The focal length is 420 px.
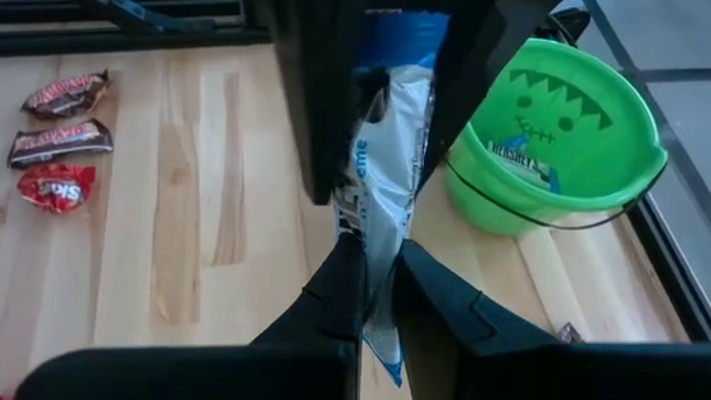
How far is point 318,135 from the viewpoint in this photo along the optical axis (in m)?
0.091

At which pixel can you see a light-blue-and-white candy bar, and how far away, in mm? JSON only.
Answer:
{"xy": [388, 157], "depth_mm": 94}

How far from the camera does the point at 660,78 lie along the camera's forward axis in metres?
1.790

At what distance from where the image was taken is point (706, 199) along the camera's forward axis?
60.08 inches

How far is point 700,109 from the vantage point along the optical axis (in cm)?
173.5

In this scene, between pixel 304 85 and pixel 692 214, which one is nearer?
pixel 304 85

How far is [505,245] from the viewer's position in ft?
1.391

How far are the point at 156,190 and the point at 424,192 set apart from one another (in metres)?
0.272

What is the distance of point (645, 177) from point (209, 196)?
0.376 metres

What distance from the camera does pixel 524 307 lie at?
1.302 ft

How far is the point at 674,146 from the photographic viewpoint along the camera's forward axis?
63.98 inches

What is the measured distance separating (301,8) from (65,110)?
46.3cm

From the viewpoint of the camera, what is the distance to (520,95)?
0.412 metres

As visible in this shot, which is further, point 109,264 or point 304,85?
point 109,264

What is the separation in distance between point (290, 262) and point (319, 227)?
45 mm

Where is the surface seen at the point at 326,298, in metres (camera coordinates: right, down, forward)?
(-0.005, 0.017, 0.074)

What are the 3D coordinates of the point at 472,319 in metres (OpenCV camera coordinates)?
(0.019, 0.019, 0.068)

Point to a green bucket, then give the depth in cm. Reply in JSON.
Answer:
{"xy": [545, 137], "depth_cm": 43.4}

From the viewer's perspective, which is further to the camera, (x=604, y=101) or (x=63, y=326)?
(x=604, y=101)
